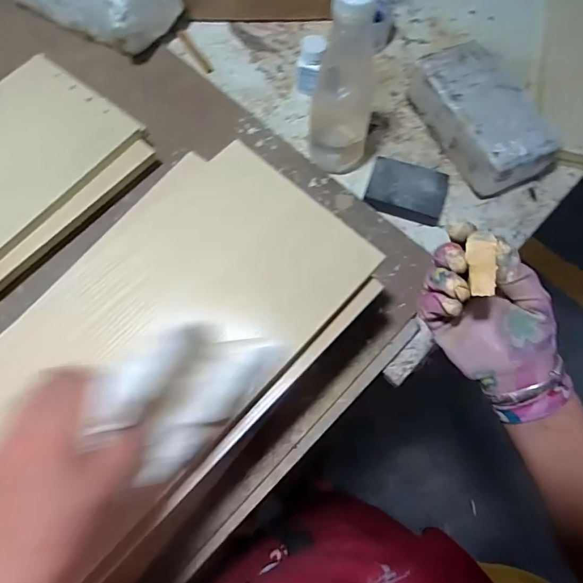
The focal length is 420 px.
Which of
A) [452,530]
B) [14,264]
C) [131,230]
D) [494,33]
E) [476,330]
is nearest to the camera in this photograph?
[476,330]

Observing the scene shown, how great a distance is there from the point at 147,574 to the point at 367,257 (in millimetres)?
366

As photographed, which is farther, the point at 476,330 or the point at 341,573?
the point at 476,330

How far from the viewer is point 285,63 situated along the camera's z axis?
656 mm

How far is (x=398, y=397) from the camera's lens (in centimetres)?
132.6

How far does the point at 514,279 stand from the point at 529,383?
0.270 feet

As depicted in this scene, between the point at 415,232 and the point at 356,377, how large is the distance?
0.207 metres

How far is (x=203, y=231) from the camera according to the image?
16.65 inches

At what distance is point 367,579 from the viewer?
267 mm

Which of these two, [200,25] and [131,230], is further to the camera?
[200,25]

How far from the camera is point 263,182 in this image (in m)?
0.424

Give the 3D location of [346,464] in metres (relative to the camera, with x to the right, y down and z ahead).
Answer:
(0.178, 0.559, 1.365)

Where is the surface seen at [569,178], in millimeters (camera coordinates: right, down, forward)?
(383, -155, 581)

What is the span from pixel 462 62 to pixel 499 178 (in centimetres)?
17.8

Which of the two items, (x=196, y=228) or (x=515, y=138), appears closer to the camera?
(x=196, y=228)

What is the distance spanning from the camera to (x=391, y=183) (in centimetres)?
54.9

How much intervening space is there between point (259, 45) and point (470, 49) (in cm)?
31.6

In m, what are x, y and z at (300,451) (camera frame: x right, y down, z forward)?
(0.009, 0.170, 0.449)

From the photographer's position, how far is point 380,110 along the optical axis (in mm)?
626

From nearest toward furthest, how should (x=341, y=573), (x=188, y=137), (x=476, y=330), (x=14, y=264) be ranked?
(x=341, y=573) → (x=476, y=330) → (x=14, y=264) → (x=188, y=137)

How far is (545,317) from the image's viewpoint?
1.003ft

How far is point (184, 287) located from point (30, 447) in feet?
0.678

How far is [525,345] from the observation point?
1.026 ft
